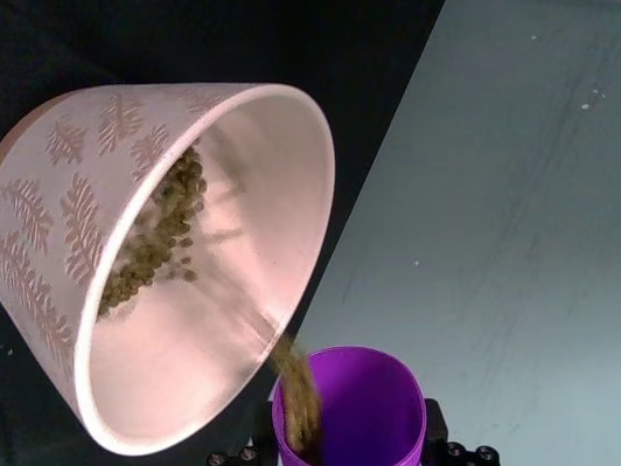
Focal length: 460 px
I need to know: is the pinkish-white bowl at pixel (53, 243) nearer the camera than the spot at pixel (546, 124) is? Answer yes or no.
yes

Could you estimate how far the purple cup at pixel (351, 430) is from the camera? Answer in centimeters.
roughly 16.8 cm

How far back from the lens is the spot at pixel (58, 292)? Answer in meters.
roughly 0.108 m

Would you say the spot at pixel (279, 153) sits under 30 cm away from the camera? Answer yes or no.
yes

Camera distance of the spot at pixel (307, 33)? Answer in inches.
roughly 11.4 in

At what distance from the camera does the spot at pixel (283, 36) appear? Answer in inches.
roughly 10.5 in

